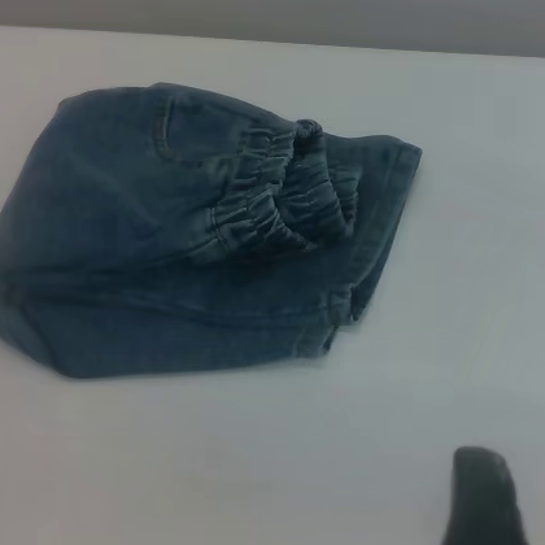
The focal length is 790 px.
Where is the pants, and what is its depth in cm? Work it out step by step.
Location: (149, 270)
Edges: (7, 200), (373, 293)
Apparent size = sqrt((373 - 7)^2 + (293 - 200)^2) = 378 px
Physical size: about 28.2 cm
Distance = focal length * physical size / apparent size = 790 * 28.2 / 378 = 58.9 cm
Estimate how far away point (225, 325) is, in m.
0.531
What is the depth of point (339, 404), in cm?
50.7
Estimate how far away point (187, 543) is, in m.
0.451
